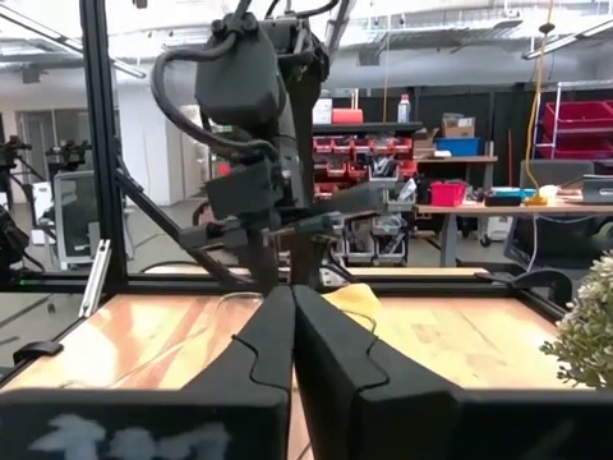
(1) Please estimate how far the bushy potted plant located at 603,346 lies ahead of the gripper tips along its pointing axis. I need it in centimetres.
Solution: 13.1 cm
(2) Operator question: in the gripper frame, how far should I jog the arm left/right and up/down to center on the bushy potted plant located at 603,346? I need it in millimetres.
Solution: right 222 mm and down 110 mm
